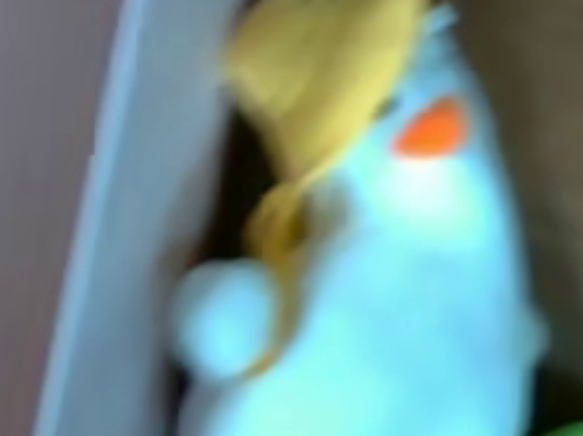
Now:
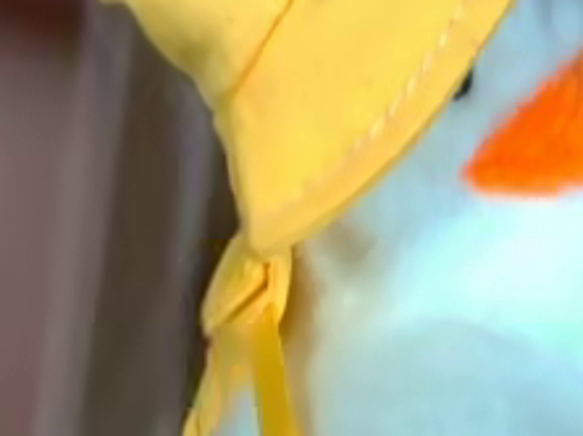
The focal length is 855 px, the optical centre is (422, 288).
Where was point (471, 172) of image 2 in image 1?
moved
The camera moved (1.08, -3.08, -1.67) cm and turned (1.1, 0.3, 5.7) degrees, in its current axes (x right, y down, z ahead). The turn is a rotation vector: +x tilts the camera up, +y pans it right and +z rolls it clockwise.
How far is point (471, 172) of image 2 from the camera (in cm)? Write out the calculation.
Match in image 1: it moved, so can't triangulate
Depth by eye ~ 8.4 cm
